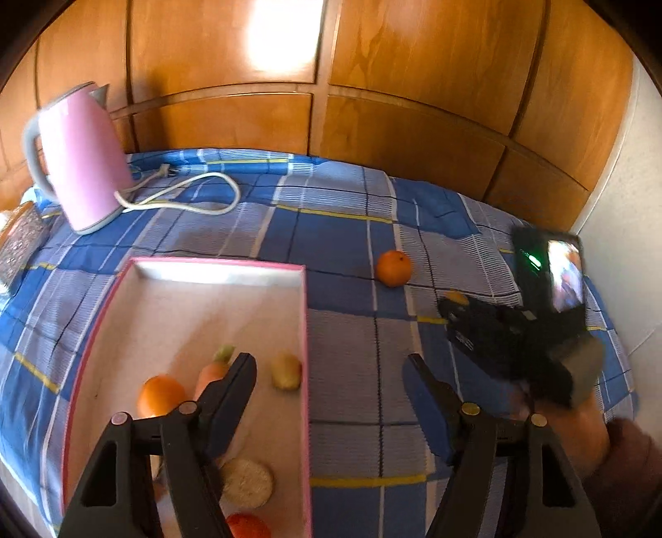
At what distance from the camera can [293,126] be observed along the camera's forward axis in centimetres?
38.0

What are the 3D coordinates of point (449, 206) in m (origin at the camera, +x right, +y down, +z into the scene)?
(0.207, -0.139, 0.382)

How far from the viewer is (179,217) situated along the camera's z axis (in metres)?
0.30

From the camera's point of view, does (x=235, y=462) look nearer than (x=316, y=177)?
Yes

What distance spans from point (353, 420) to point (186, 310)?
0.18 m

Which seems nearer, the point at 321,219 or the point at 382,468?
the point at 382,468

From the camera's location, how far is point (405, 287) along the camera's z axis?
279mm

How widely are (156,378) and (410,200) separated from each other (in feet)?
1.30

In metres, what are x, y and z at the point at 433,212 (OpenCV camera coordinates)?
(0.174, -0.125, 0.381)

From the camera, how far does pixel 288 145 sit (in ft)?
1.34

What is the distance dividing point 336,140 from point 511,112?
364 mm

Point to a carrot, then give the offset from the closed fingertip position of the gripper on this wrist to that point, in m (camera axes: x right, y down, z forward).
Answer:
(210,372), offset (-0.080, 0.023, 0.024)

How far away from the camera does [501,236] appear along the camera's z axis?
380 millimetres

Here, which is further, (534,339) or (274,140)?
(274,140)

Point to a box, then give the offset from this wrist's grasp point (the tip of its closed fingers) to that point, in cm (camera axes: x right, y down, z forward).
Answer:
(276, 317), offset (-4.6, -0.9, 9.2)

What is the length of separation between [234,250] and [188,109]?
32.7cm

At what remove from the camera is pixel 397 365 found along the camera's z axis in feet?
0.70

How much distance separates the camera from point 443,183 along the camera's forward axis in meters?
0.45

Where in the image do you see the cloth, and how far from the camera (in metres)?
(351,215), 0.347 metres

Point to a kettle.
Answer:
(82, 157)

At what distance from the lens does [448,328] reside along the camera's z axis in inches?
7.14
